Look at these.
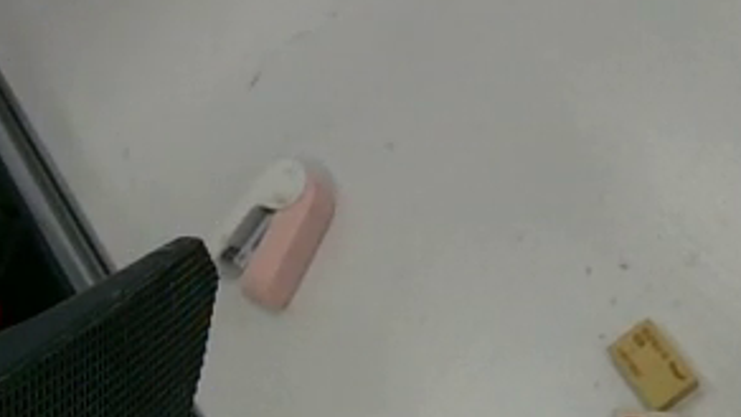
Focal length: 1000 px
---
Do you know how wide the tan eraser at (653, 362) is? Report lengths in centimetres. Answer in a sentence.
From the image, the width of the tan eraser at (653, 362) is estimated at 2.4 cm.
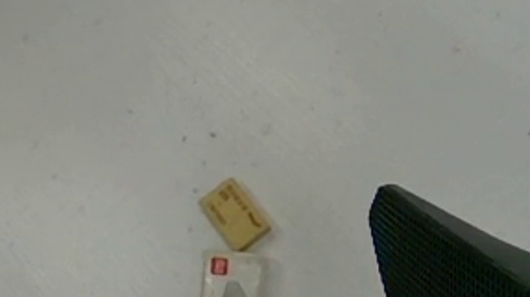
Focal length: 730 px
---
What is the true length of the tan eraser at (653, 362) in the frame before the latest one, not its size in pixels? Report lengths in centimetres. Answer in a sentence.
The overall length of the tan eraser at (653, 362) in the frame before the latest one works out to 3.5 cm.
